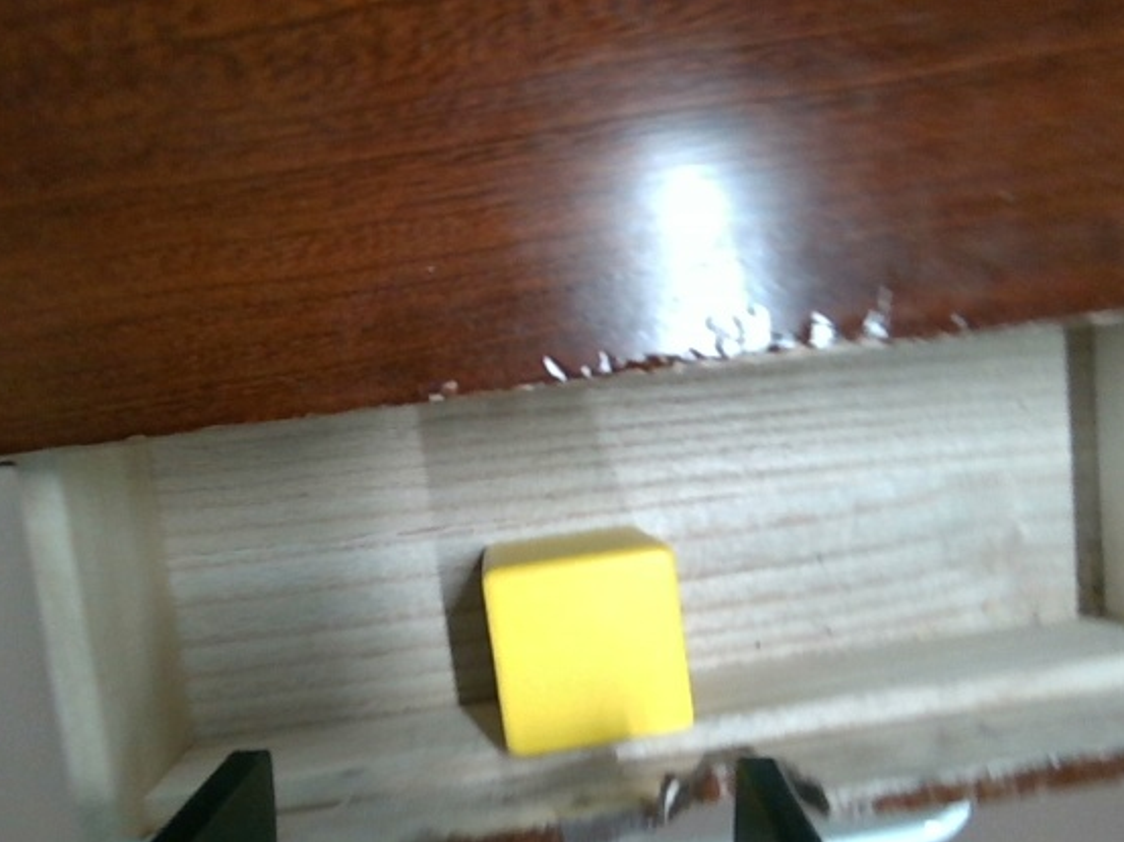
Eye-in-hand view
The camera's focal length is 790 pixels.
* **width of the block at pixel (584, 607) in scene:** 5.1 centimetres
